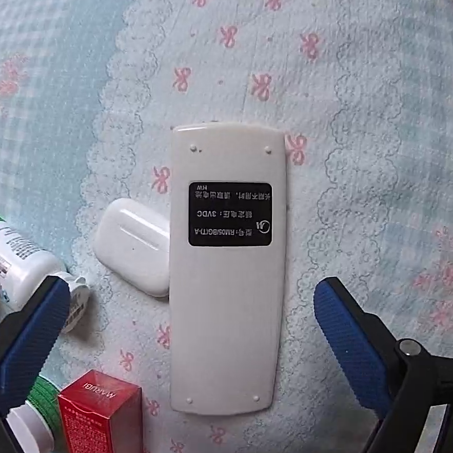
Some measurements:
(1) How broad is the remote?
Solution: 2.3 inches
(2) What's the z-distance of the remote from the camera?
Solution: 6.0 inches
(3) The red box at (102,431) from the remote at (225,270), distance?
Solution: 5.1 inches
